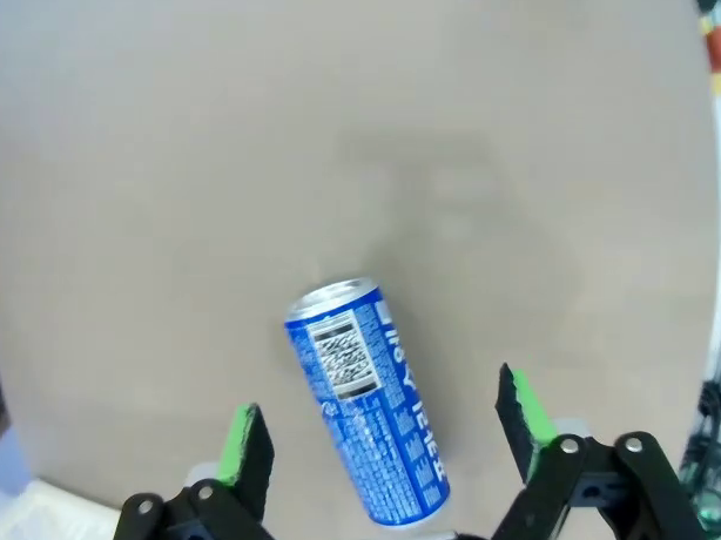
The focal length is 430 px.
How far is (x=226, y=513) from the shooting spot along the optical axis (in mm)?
80

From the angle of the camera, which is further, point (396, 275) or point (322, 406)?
point (396, 275)

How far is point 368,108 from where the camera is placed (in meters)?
0.22

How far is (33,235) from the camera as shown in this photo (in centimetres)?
26.4

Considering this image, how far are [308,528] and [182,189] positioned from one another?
0.25 m

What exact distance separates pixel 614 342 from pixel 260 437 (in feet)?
0.68

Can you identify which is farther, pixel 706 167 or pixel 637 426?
pixel 637 426

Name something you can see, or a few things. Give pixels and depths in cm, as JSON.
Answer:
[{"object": "can", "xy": [368, 399], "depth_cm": 19.3}]

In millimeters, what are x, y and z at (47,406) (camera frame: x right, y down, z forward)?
(-275, 118, 287)

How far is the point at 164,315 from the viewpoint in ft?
0.83

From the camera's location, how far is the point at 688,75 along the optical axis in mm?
187

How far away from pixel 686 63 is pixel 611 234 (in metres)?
0.13

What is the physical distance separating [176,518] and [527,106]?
23.6 cm

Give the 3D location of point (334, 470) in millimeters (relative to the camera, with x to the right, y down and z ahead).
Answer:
(-17, 129, 254)

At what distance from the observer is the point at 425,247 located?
8.89 inches

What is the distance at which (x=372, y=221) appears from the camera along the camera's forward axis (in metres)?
0.23

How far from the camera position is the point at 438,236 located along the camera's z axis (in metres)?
0.22
